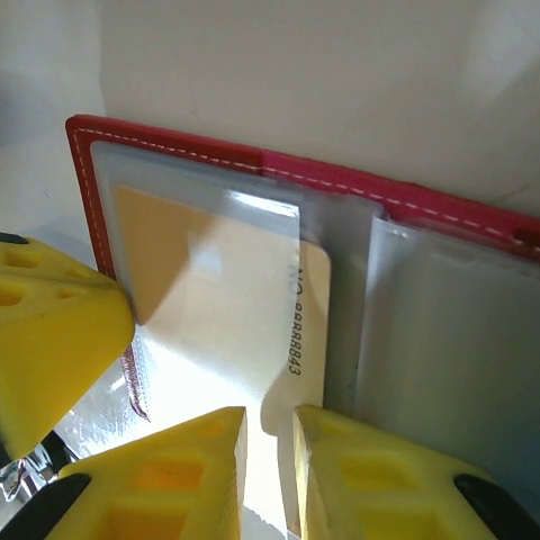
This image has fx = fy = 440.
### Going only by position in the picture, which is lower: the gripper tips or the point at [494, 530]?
the point at [494, 530]

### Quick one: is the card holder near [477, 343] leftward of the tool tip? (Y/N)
N

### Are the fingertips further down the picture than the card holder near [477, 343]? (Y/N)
Y

